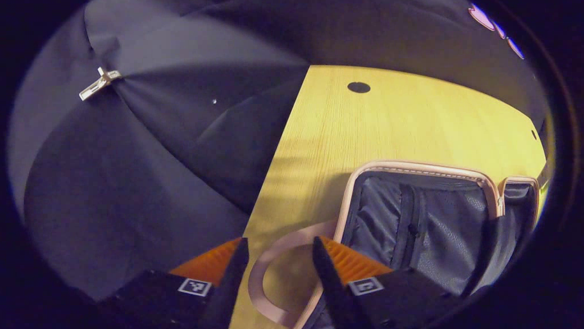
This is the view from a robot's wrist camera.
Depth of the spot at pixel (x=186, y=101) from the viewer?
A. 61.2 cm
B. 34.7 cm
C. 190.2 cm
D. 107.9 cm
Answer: B.
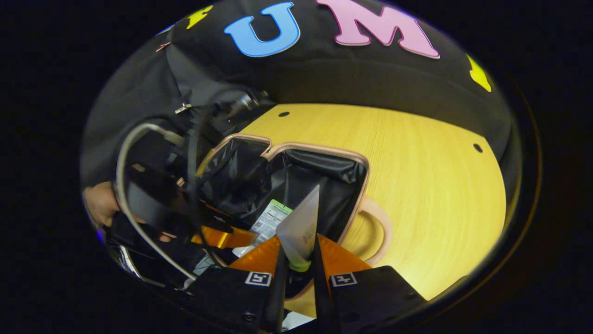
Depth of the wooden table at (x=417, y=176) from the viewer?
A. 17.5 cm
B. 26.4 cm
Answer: B.
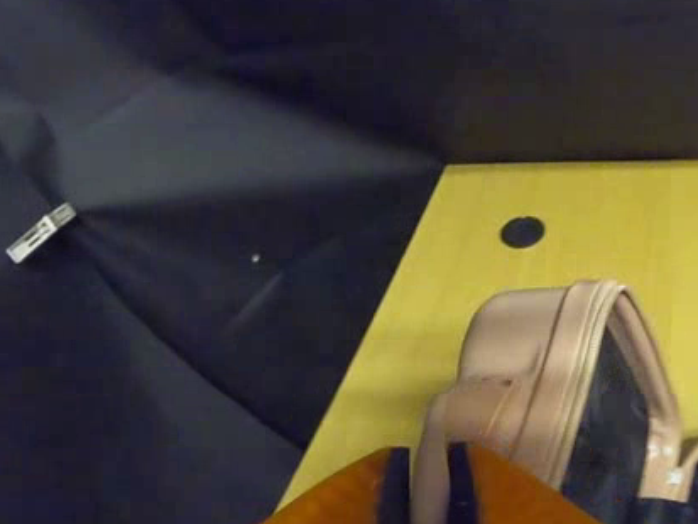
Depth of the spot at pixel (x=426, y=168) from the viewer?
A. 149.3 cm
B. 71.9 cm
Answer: B.
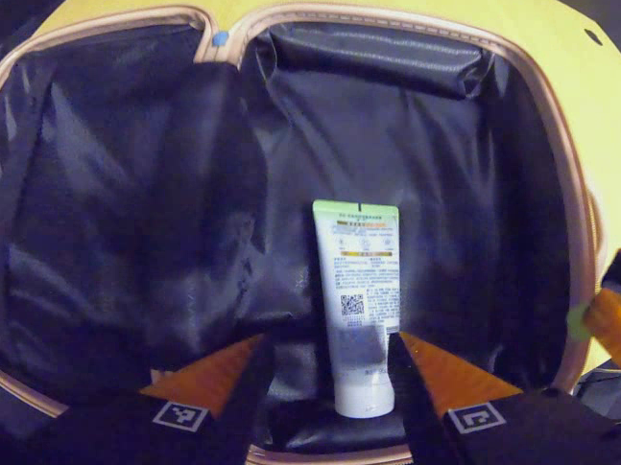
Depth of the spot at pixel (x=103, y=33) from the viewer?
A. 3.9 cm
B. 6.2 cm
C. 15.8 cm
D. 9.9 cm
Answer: C.
